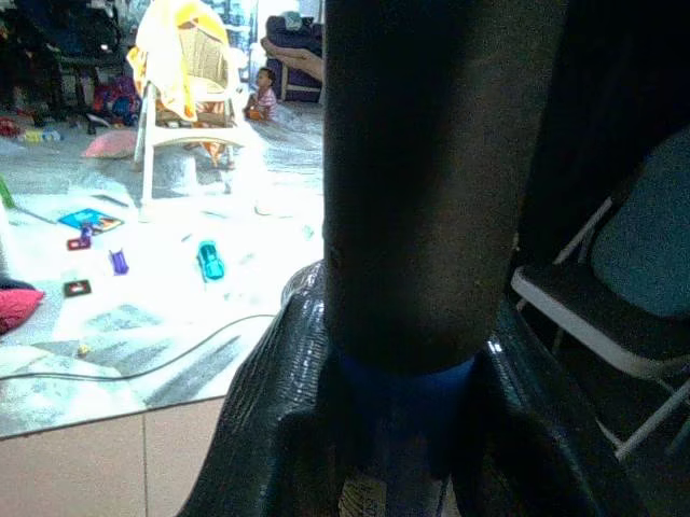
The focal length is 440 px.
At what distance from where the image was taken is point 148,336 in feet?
4.216

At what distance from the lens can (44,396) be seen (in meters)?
1.058

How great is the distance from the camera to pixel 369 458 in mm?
69

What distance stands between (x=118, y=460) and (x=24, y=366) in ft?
1.328

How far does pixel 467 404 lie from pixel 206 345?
1320 millimetres

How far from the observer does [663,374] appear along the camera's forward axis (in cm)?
85.4

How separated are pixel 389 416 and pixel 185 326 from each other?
1.390 m

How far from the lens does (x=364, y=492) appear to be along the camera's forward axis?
72mm

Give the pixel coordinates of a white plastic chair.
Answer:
(188, 81)

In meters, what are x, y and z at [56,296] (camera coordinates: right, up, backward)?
(-0.911, -0.137, -1.369)

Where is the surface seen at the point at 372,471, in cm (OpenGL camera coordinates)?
(0.4, -3.5, -7.0)

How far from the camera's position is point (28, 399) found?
1045mm

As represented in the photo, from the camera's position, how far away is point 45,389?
1076 mm

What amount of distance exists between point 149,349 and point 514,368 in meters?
1.341

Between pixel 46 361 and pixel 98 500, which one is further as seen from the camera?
pixel 46 361

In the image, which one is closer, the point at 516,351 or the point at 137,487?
the point at 516,351

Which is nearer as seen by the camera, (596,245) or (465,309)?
(465,309)

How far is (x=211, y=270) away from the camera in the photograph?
1584mm
